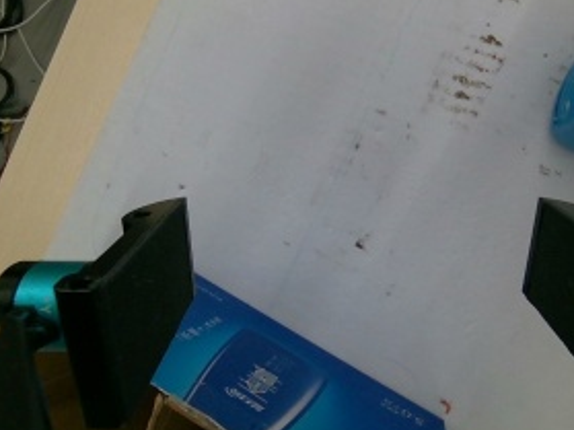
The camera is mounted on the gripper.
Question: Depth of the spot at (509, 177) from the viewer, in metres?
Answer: around 0.315 metres

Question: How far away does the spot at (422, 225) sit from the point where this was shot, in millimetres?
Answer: around 331 millimetres

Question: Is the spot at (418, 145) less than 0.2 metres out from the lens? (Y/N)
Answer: N

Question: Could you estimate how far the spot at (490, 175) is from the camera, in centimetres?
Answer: around 31.9 centimetres

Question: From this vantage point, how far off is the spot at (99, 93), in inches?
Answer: around 16.6 inches

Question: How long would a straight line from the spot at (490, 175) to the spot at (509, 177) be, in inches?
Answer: around 0.5 inches

